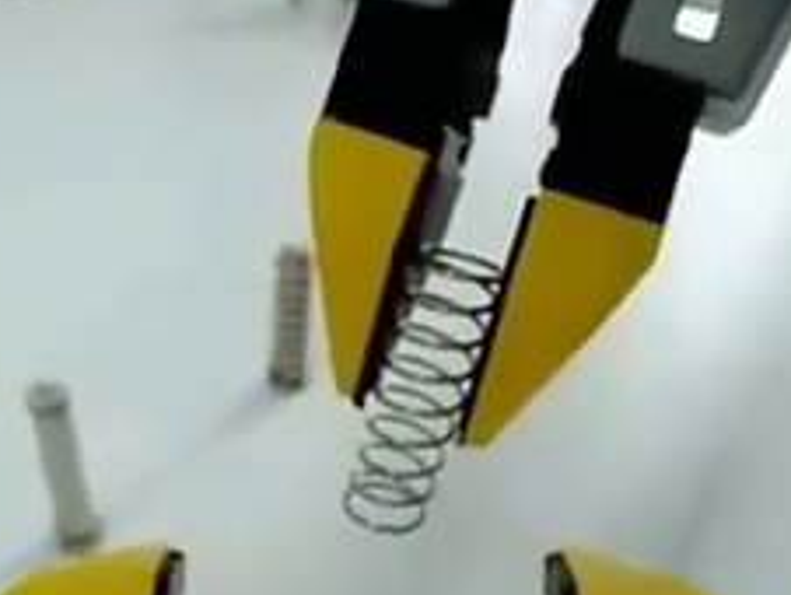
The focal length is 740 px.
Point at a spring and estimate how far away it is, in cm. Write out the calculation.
Position in the image: (411, 418)
Endpoints: (381, 379), (467, 408)
Size in pixels = sqrt((467 - 381)^2 + (408 - 379)^2) = 91 px
Actual size ≈ 1.6 cm
Distance = focal length * actual size / size in pixels = 740 * 1.6 / 91 = 13.0 cm
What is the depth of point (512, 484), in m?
0.244
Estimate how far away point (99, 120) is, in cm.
55.0
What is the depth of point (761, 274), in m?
0.416
